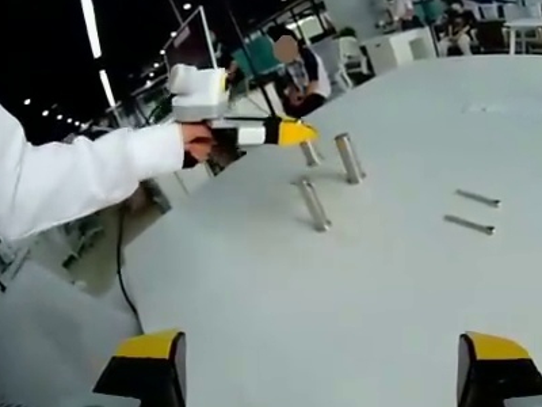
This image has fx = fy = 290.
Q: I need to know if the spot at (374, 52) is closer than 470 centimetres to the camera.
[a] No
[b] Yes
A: b
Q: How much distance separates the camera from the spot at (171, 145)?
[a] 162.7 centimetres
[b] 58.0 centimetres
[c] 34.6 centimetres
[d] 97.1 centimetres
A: c
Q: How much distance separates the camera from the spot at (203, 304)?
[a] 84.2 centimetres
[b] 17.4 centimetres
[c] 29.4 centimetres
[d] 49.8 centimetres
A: c
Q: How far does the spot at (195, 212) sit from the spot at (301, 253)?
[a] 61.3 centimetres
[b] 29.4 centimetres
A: b
